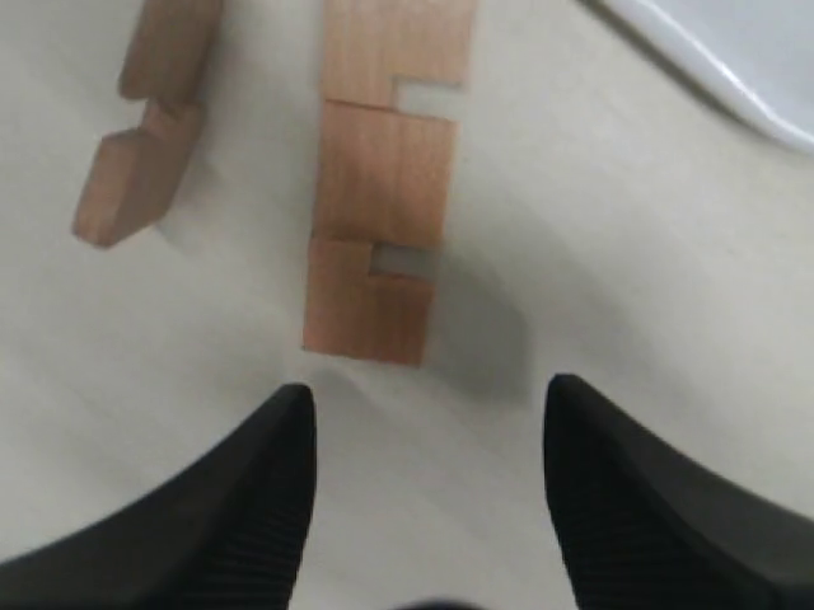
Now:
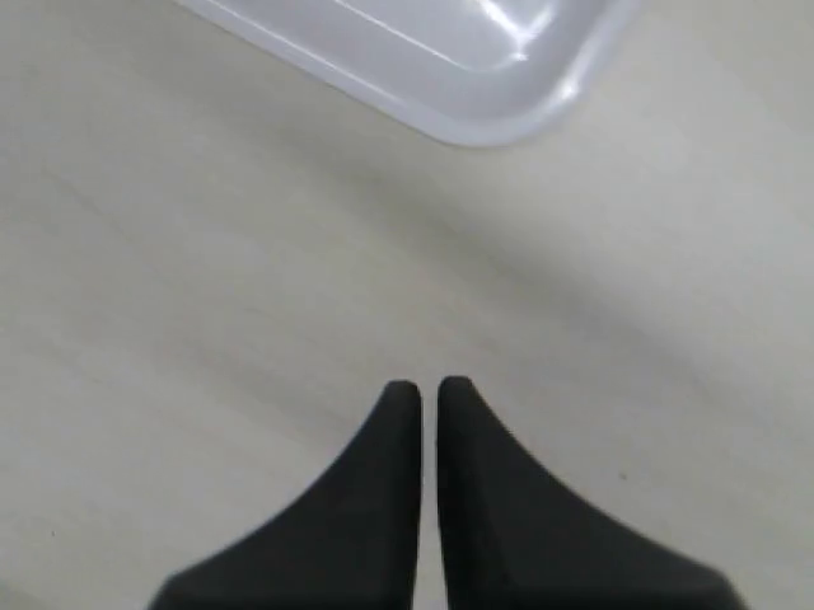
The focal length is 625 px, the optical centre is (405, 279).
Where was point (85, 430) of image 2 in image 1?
[79, 463]
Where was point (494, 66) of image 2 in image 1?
out of view
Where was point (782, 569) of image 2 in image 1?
out of view
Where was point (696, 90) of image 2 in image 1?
out of view
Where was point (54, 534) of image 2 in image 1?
out of view
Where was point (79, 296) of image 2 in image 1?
[116, 269]
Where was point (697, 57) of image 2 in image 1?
out of view
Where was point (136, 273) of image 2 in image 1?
[219, 251]
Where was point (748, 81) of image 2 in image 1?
out of view
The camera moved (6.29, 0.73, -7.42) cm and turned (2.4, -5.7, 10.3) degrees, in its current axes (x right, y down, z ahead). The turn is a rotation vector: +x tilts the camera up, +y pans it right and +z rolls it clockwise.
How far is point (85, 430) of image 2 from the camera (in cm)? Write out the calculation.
Match in image 1: (79, 463)
Lens distortion: small
With the camera's turn undone = (79, 463) rotated by (-2.4, 5.7, -10.3) degrees = (189, 532)
Shift in x = 189 − 85 = 104 px
Pixels from centre = 189 − 405 = -216 px
Depth = (focal length × move right − pixels from centre × move ahead) / shift = (625 × 6.29 − (-216) × (-7.42)) / 104 = (3931.25 − 1602.72) / 104 = 2328.53 / 104 = 22.4 cm
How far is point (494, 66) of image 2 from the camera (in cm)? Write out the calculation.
Match in image 1: out of view, so can't triangulate
Depth by eye ≈ 17.7 cm
